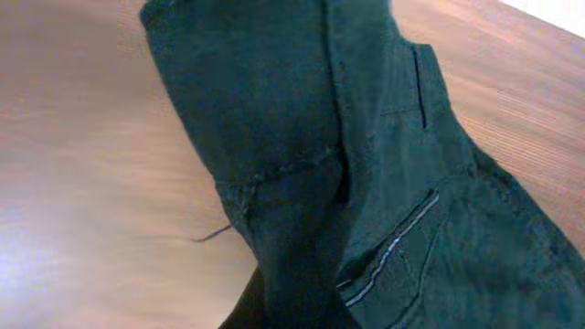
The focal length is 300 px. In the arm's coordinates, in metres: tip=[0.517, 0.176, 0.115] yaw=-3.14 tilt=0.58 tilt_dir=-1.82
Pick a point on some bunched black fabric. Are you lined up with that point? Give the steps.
Bunched black fabric: pixel (366, 155)
Where the gripper would land: (263, 232)
Gap right in the picture ≈ 0.078 m
Gap up in the picture ≈ 0.059 m
Picture right, in the arm's axes = (cos(yaw), sin(yaw)) = (cos(-3.14), sin(-3.14)) = (-1.000, -0.002)
Picture up, in the arm's axes = (-sin(yaw), cos(yaw)) = (0.002, -1.000)
Move = gap right · picture right + gap up · picture up = 0.078 · (-1.000, -0.002) + 0.059 · (0.002, -1.000) = (-0.078, -0.059) m
New position = tip + move = (0.517, 0.176) + (-0.078, -0.059) = (0.439, 0.117) m
Distance to move = √((-0.078)² + (-0.059)²) = 0.098 m
Lined up (within 0.02 m)? 0.098 ≥ 0.02, so no
